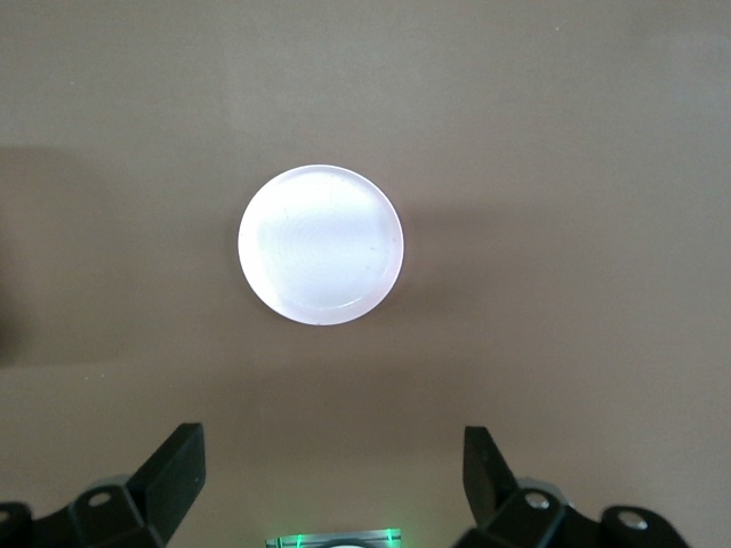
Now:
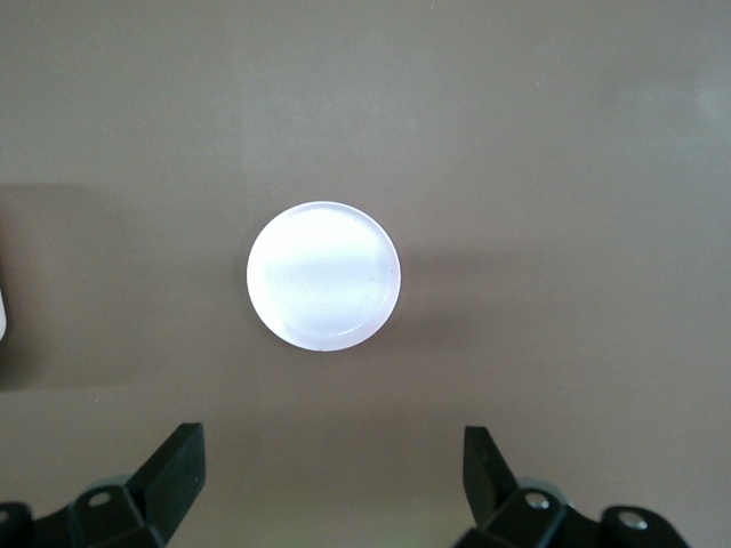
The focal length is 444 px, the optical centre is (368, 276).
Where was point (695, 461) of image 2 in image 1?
[703, 432]
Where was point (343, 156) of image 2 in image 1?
[340, 114]
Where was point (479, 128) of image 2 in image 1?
[490, 81]
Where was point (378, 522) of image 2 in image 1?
[381, 494]
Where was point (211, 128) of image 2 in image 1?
[194, 83]
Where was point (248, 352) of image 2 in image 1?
[243, 326]
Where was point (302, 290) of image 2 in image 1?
[298, 261]
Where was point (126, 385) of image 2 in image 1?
[116, 361]
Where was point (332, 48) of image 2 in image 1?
out of view
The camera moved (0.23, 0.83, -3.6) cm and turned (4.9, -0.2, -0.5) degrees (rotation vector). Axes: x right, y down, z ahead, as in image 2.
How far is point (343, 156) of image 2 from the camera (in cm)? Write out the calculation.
Same point in image 1: (340, 114)
Lens distortion: small
Without the rotation = (340, 114) rotated by (-4.9, 0.2, 0.5) degrees = (343, 156)
Shift in x = 343 - 343 = 0 px, too small to triangulate
Estimated depth: about 52.5 cm
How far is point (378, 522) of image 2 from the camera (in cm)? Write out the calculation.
Same point in image 1: (381, 494)
Lens distortion: small
Without the rotation = (381, 494) rotated by (-4.9, 0.2, 0.5) degrees = (381, 543)
Shift in y = 543 - 522 = 21 px
Pixels from centre = 543 - 276 = 267 px
Depth = (focal length * move down - pixels from centre * move ahead) / shift = (444 * 0.83 - 267 * (-3.6)) / 21 = (368.52 - (-961.2)) / 21 = 1329.72 / 21 = 63.3 cm
